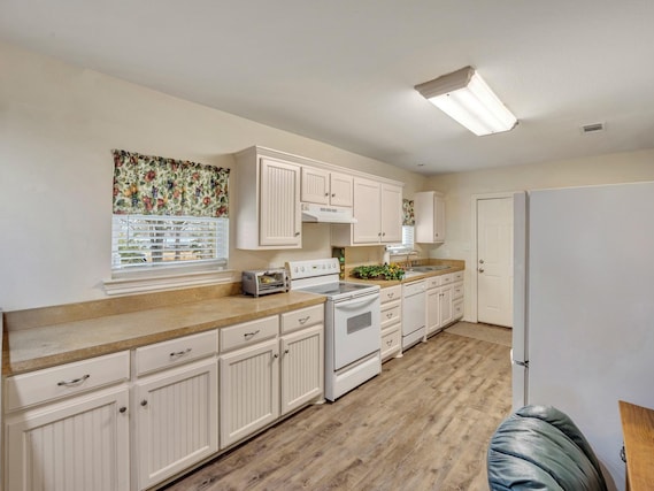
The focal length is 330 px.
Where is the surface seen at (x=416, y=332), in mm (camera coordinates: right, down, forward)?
(1112, 1086, 4074)

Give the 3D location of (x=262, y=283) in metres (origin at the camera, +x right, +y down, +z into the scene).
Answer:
(-0.53, 0.31, 2.68)

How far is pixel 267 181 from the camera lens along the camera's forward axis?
8.77ft

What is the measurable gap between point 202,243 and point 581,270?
241cm

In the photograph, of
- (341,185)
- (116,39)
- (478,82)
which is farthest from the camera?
(341,185)

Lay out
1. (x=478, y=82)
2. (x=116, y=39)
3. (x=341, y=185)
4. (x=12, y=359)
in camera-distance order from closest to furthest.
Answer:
(x=12, y=359), (x=116, y=39), (x=478, y=82), (x=341, y=185)

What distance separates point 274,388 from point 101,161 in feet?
6.16

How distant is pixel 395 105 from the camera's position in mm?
2574

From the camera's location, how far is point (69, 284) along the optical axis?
1929 millimetres

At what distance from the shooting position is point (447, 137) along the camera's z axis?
340 cm

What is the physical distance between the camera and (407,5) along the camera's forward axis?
1.46 meters

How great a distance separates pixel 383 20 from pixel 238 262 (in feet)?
6.63

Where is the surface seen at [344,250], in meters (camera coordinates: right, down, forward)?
(0.20, 0.05, 3.79)

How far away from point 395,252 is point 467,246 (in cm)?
127

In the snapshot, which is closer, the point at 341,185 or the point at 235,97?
the point at 235,97

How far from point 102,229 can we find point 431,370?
3183 millimetres

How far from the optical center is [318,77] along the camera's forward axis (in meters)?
2.14

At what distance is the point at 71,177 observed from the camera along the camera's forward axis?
1930 millimetres

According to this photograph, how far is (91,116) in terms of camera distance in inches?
78.5

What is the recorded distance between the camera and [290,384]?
242 centimetres

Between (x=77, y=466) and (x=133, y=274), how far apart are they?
1116 mm

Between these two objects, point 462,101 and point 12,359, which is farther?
point 462,101
